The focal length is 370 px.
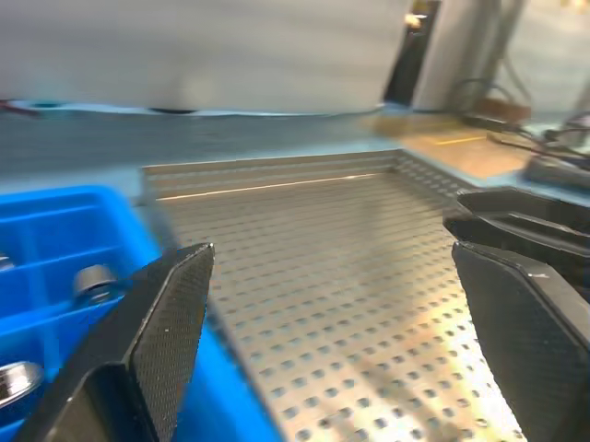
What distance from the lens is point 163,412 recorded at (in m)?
0.069

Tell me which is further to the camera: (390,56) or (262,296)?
(390,56)

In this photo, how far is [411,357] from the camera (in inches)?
10.08

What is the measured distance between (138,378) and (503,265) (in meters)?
0.079

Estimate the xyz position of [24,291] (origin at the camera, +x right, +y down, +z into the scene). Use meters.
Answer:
(-0.171, 0.043, 0.225)

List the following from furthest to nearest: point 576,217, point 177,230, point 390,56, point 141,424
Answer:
point 390,56 → point 177,230 → point 576,217 → point 141,424

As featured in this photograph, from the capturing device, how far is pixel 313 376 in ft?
0.758

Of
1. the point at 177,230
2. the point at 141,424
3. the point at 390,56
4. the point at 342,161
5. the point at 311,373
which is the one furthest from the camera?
the point at 390,56

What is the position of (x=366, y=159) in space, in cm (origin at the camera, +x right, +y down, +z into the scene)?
(10.9, -9.8, 56.3)

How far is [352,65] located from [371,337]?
0.733m

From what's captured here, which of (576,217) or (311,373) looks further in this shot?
(311,373)

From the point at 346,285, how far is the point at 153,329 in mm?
264

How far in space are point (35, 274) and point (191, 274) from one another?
19.8 centimetres

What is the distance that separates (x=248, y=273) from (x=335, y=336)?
9.4 centimetres

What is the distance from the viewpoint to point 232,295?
288mm

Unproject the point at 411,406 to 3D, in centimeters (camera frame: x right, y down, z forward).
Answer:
(7.1, 11.3, 22.0)

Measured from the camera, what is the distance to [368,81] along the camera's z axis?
35.32 inches

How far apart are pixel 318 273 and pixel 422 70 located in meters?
0.890

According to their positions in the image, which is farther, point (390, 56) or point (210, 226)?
point (390, 56)

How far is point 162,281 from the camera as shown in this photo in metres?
0.077

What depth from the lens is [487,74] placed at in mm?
1105

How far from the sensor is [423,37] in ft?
3.239

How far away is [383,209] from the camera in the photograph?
0.471 metres
